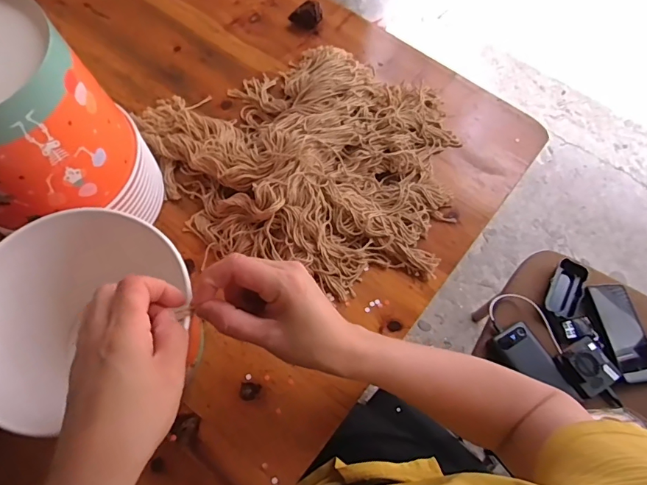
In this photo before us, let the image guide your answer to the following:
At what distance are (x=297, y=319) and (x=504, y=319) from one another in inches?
22.68

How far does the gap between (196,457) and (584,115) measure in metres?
1.561

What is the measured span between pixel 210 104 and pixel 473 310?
913mm

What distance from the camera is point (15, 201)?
0.355 meters

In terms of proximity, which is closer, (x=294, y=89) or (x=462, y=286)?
(x=294, y=89)

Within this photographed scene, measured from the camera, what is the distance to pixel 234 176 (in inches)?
18.66

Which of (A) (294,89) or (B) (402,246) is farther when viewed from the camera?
(A) (294,89)

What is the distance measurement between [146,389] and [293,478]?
211 mm

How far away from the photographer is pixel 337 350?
32.5cm

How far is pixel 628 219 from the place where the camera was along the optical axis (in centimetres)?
129.9

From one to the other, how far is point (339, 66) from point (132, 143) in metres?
0.259

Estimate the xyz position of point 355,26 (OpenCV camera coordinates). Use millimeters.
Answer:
(44, -298, 612)

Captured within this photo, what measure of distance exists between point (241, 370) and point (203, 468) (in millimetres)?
91

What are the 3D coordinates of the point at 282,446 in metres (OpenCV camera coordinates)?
(-0.038, 0.190, 0.402)

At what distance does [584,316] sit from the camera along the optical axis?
0.753 metres

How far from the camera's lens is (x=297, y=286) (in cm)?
30.7

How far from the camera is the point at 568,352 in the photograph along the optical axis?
713 mm

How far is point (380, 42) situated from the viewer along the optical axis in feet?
1.980

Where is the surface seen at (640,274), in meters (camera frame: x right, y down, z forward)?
(0.884, 0.090, 1.234)

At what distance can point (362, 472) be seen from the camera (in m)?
0.501

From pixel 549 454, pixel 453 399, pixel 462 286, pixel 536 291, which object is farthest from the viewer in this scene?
pixel 462 286

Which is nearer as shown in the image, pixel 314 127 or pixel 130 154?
pixel 130 154

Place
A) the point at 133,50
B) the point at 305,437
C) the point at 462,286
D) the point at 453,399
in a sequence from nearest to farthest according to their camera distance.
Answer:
the point at 453,399 < the point at 305,437 < the point at 133,50 < the point at 462,286
